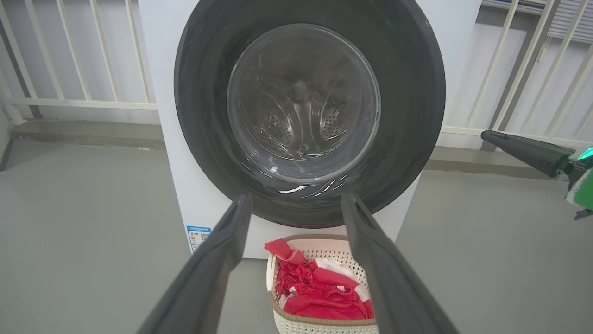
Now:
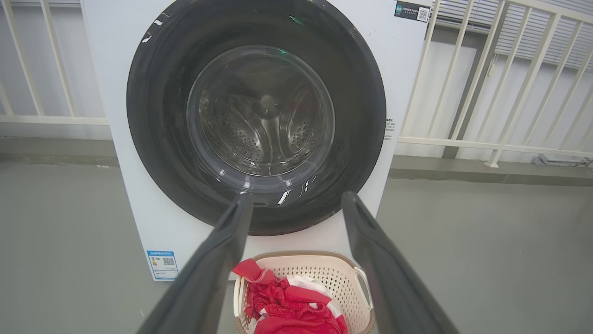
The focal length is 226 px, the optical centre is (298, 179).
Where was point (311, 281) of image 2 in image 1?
[339, 265]
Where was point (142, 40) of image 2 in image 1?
[190, 26]
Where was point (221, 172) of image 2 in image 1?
[256, 156]
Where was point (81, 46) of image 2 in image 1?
[123, 34]
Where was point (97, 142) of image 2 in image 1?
[138, 126]
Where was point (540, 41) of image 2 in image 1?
out of view
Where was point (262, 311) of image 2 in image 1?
[291, 288]
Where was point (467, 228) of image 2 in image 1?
[504, 224]
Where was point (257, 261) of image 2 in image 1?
[288, 242]
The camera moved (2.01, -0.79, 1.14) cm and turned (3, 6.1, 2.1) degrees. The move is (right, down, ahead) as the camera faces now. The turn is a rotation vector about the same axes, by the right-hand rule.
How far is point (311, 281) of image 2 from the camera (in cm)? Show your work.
Match in image 1: (339, 265)
Lens distortion: small
Corrected for the turn = (339, 265) rotated by (-3, -6.1, -2.1) degrees = (318, 276)
Parallax in x = 318 - 311 = 7 px, too small to triangulate
Estimated depth ≈ 62.6 cm
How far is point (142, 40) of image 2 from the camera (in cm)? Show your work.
Match in image 1: (190, 26)
Lens distortion: too large to triangulate
Estimated depth ≈ 35.0 cm
